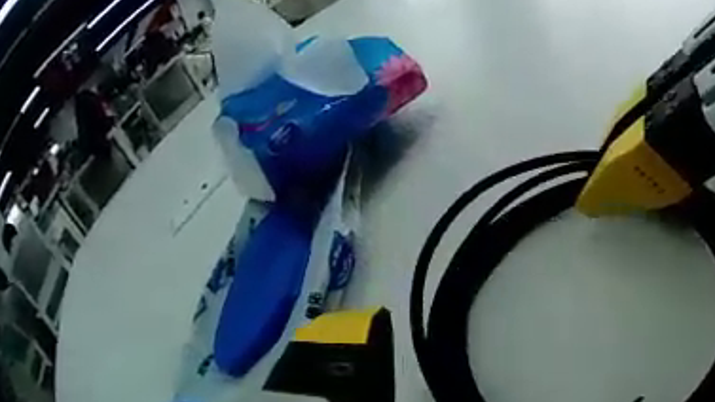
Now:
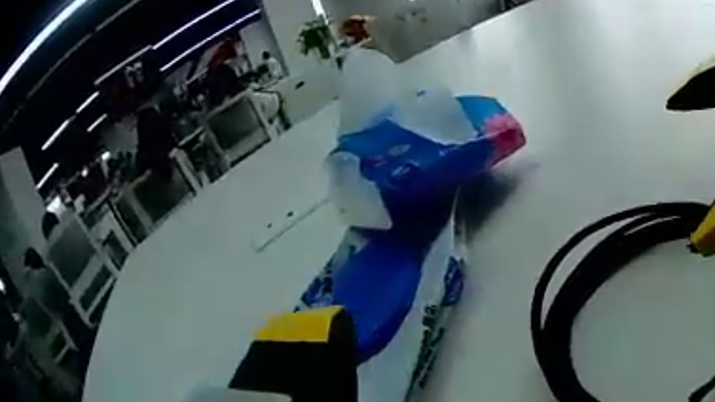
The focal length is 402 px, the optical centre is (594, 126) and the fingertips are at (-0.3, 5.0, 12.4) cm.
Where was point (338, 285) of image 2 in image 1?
[240, 267]
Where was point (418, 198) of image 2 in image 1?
[301, 162]
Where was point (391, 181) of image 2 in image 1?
[270, 145]
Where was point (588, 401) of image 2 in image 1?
out of view
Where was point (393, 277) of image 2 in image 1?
[280, 258]
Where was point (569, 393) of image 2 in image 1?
out of view
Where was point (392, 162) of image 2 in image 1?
[275, 123]
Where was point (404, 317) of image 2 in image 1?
[293, 307]
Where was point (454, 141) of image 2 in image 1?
[343, 92]
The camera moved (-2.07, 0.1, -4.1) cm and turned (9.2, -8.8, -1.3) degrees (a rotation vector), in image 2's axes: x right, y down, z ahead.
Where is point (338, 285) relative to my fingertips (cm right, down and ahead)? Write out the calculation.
Same point in image 1: (240, 267)
Lens distortion: too large to triangulate
Depth ~ 21.5 cm
Right of the camera ~ -17.2 cm
Down from the camera ~ 10.7 cm
From the fingertips = (right, down, depth) - fingertips = (-17.2, 10.7, 21.5) - (-0.3, 5.0, 12.4) = (-16.9, 5.7, 9.1) cm
Between the fingers? no
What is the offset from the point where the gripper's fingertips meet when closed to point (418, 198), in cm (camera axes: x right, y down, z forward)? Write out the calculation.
Same point in image 1: (301, 162)
Lens distortion: too large to triangulate
Depth ~ 23.1 cm
Right of the camera ~ -11.0 cm
Down from the camera ~ 4.5 cm
From the fingertips = (right, down, depth) - fingertips = (-11.0, 4.5, 23.1) - (-0.3, 5.0, 12.4) = (-10.7, -0.5, 10.7) cm
Between the fingers? no
